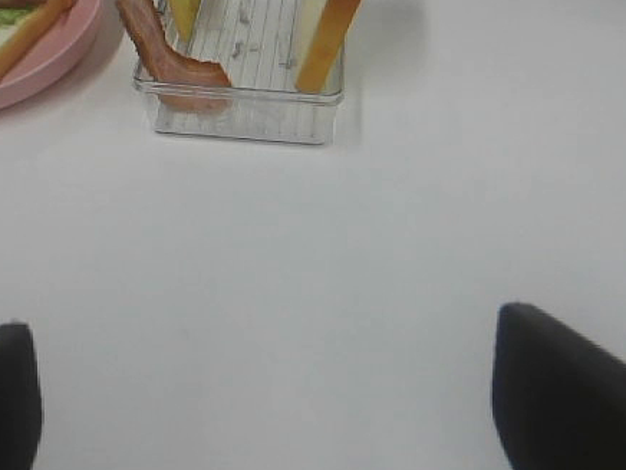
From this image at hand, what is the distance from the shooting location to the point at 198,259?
1.380ft

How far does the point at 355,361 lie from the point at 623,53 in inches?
12.98

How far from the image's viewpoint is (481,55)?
539mm

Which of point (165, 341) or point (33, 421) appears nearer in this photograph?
point (33, 421)

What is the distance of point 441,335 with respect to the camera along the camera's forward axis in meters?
0.402

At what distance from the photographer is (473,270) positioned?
42.8cm

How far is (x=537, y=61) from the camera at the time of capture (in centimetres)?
53.9

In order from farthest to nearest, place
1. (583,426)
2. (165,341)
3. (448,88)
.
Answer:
1. (448,88)
2. (165,341)
3. (583,426)

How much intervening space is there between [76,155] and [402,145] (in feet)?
0.711

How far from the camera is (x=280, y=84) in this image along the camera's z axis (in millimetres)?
511

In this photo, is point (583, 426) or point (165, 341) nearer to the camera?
point (583, 426)

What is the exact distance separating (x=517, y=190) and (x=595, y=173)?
54 millimetres

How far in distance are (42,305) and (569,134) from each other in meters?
0.355

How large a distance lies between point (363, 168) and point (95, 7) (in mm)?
229

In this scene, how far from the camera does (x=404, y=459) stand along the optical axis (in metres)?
0.362

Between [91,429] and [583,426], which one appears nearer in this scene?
[583,426]

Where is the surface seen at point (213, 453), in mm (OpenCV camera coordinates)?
(-49, 105, 357)

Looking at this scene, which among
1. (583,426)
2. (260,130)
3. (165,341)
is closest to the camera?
(583,426)

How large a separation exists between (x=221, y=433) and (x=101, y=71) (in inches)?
11.20

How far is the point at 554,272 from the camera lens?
0.430 meters

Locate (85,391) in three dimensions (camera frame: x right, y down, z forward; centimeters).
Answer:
(-11.7, 8.0, 37.0)

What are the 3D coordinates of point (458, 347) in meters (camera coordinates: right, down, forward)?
(0.077, 0.059, 0.398)

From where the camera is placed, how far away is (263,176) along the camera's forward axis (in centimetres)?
46.0
